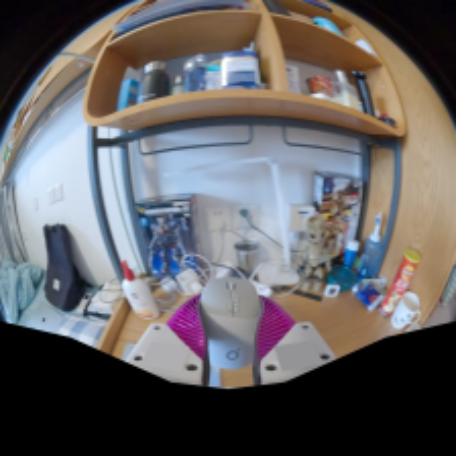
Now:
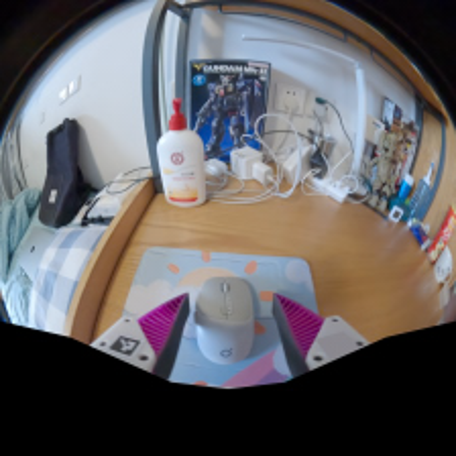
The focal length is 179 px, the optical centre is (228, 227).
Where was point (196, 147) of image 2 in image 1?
[144, 289]
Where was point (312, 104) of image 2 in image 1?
[237, 218]
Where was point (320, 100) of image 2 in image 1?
[243, 212]
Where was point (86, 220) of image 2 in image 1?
[87, 312]
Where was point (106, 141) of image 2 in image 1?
[93, 252]
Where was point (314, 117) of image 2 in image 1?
[241, 227]
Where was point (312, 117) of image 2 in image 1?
[239, 228]
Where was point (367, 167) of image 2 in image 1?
[299, 255]
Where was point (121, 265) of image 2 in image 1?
[114, 351]
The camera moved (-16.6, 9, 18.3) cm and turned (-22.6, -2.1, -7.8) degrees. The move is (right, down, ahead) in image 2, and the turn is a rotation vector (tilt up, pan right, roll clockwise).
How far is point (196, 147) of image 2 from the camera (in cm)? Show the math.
Same point in image 1: (144, 289)
Lens distortion: too large to triangulate
Depth ≈ 26.3 cm
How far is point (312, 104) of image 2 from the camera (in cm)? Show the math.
Same point in image 1: (237, 218)
Lens distortion: too large to triangulate
Depth ≈ 37.1 cm
